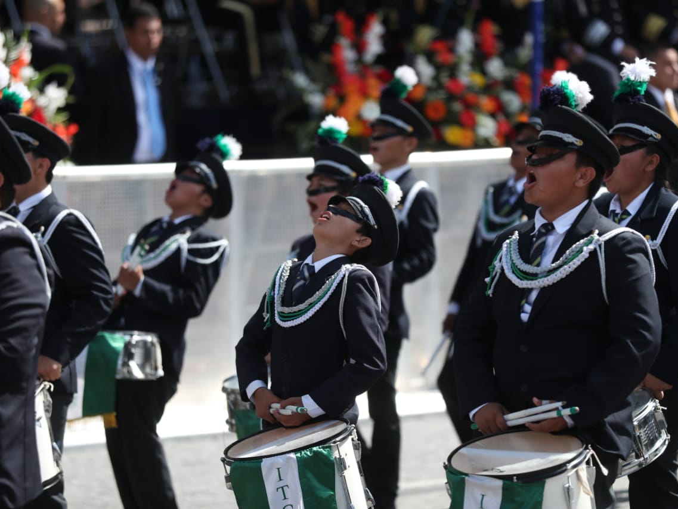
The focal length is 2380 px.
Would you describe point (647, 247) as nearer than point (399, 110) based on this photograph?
Yes

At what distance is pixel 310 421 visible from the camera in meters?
8.79

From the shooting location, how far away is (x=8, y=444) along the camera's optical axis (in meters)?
7.29

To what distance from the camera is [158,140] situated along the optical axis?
20.4 m

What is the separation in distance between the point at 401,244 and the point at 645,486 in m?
3.64

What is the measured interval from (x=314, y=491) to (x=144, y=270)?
420cm

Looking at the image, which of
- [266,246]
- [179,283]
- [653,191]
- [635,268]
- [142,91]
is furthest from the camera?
[142,91]

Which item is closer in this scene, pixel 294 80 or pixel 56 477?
pixel 56 477

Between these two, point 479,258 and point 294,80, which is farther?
point 294,80

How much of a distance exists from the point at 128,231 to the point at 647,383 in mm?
7428

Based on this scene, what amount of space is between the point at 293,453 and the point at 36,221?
2667 mm

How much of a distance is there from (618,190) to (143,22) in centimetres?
1044

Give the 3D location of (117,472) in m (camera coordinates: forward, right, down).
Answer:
(12.01, -1.12, 1.10)

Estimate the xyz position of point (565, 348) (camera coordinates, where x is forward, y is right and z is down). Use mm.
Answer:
(8206, 782, 325)

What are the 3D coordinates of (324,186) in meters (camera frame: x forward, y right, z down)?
(11.99, -0.08, -0.34)

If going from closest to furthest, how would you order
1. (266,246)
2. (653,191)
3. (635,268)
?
(635,268), (653,191), (266,246)

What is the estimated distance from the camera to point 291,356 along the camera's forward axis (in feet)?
29.4

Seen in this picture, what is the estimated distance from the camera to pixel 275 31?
23035 millimetres

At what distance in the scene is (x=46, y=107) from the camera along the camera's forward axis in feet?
52.0

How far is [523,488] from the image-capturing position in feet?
24.3

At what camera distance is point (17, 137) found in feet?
34.3

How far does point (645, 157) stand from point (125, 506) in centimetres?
352

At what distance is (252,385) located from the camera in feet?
30.1
